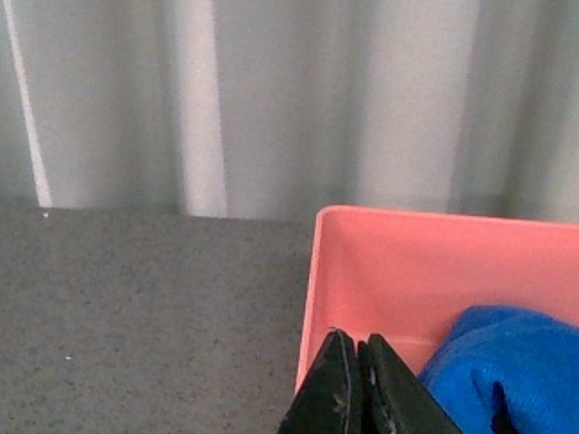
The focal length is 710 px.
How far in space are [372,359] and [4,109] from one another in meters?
0.608

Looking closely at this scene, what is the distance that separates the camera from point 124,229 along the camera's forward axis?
63.0 centimetres

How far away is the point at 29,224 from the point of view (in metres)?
0.633

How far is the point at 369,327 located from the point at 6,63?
36.7 cm

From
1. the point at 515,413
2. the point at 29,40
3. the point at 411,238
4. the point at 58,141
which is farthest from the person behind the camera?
the point at 58,141

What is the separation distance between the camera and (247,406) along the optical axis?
46.3cm

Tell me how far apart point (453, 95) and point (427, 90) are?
21 millimetres

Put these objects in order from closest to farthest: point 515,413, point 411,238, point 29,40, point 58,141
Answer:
point 515,413 < point 411,238 < point 29,40 < point 58,141

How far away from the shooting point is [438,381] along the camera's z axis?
0.385 m

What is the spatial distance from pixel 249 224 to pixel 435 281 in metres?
0.204

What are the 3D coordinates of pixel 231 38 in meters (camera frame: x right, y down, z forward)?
(-0.046, -0.141, 0.556)

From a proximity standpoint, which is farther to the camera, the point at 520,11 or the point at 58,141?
the point at 58,141

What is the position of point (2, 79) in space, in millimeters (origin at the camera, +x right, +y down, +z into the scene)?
(-247, -119, 603)

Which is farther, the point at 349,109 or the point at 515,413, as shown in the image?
the point at 349,109

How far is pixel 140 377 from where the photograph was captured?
0.482 meters

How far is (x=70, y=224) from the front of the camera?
0.634 metres

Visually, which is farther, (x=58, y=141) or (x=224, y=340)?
(x=58, y=141)

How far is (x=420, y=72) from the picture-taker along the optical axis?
0.568 metres

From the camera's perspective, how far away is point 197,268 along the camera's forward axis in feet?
1.916

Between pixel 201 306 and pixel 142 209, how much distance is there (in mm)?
179

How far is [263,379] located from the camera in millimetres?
482

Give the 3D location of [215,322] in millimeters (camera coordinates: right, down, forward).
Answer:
(-55, 78, 530)

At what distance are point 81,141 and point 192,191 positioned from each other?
0.108m
